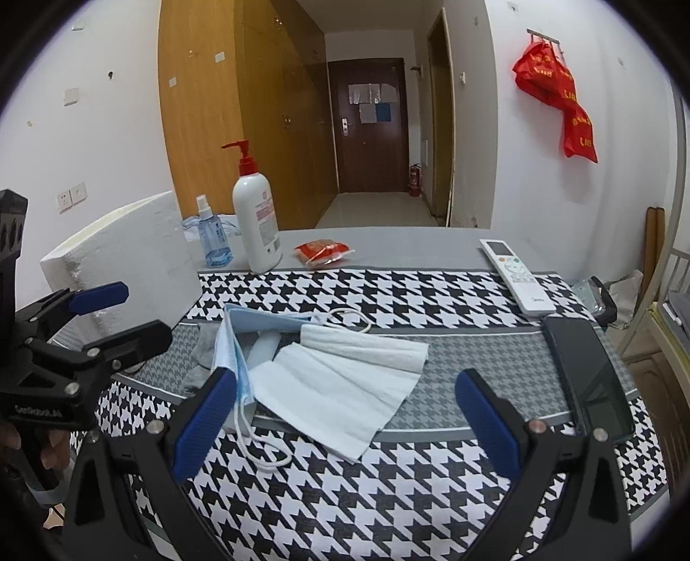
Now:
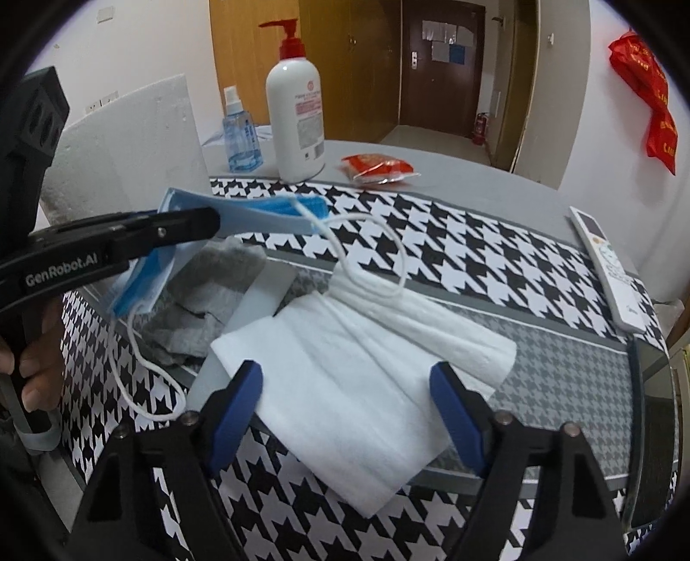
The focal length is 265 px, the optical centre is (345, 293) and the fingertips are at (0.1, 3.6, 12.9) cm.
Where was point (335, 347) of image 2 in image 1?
[313, 371]
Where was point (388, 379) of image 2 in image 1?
[350, 382]
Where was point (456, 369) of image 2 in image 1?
[391, 369]
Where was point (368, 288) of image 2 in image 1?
[325, 335]
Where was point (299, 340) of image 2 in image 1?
[290, 371]
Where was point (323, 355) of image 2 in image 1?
[307, 377]
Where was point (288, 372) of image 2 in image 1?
[289, 389]
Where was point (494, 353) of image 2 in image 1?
[413, 352]
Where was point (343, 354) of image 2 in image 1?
[319, 374]
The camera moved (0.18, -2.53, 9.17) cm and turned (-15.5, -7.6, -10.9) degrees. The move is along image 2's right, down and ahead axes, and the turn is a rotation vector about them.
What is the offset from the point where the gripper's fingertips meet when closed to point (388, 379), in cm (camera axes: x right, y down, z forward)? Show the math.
In image 1: (350, 382)
Lens distortion: small
Without the rotation = (350, 382) rotated by (15.5, 7.6, 10.9) degrees = (375, 311)
Disparity in y = 311 - 379 = -68 px
Pixels from centre = 311 - 293 = 18 px
Depth = (focal length × move down - pixels from centre × move ahead) / disparity = (265 × (-2.53) - 18 × 9.17) / (-68) = (-670.45 - 165.06) / (-68) = -835.51 / (-68) = 12.3 cm
Right of the camera ≈ 2.1 cm
Down from the camera ≈ 4.2 cm
From the fingertips = (right, down, depth) - fingertips = (2.1, 4.2, 12.3) - (0.1, 3.6, 12.9) = (2.0, 0.6, -0.6) cm
Would closing now pinch that exact spot? yes
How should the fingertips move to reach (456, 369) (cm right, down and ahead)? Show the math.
In image 1: (391, 369)
Lens distortion: small
Without the rotation = (391, 369) rotated by (15.5, 7.6, 10.9) degrees = (417, 307)
Disparity in y = 307 - 369 = -62 px
Pixels from centre = 307 - 293 = 14 px
Depth = (focal length × move down - pixels from centre × move ahead) / disparity = (265 × (-2.53) - 14 × 9.17) / (-62) = (-670.45 - 128.38) / (-62) = -798.83 / (-62) = 12.9 cm
Right of the camera ≈ 5.9 cm
Down from the camera ≈ 4.0 cm
From the fingertips = (right, down, depth) - fingertips = (5.9, 4.0, 12.9) - (0.1, 3.6, 12.9) = (5.8, 0.4, 0.0) cm
Would closing now pinch that exact spot? no
